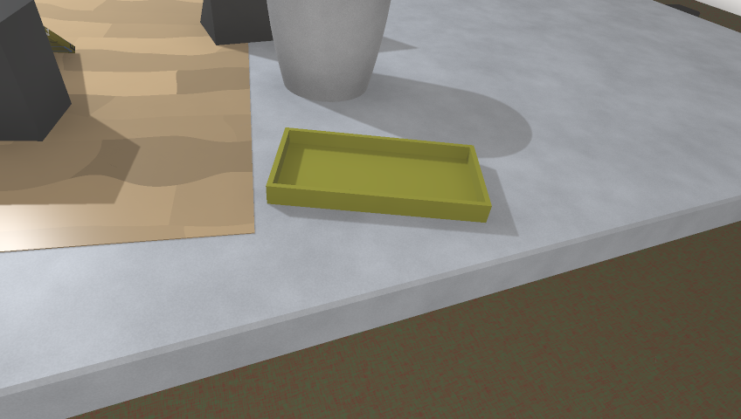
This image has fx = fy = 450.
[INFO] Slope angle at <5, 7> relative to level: 0 deg
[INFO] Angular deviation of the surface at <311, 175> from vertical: 90 deg
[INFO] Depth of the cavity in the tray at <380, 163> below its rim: 0.9cm
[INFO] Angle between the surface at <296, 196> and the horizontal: 90 deg
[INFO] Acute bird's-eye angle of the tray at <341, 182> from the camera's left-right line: 1 deg
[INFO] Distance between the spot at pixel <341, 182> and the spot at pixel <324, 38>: 10.9cm
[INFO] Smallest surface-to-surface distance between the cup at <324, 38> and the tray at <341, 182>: 6.1cm
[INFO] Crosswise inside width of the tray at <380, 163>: 5.6cm
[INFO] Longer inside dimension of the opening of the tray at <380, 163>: 11.6cm
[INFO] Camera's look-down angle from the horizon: 40 deg
